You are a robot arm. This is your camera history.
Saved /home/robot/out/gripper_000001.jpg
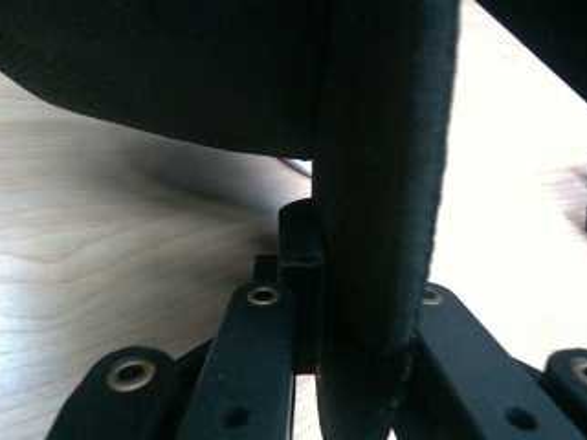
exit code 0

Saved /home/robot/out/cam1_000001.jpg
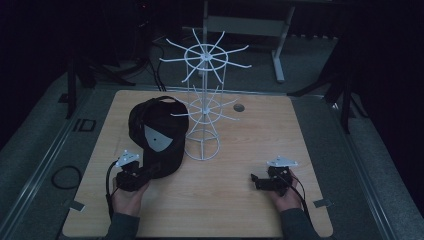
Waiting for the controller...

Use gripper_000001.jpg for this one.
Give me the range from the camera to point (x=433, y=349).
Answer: 6.3 centimetres
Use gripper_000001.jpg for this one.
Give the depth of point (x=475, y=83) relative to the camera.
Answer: 42.1 centimetres
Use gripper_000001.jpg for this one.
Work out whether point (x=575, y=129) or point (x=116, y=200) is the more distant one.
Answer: point (x=575, y=129)
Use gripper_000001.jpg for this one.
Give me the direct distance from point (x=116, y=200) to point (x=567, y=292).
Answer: 28.9 centimetres
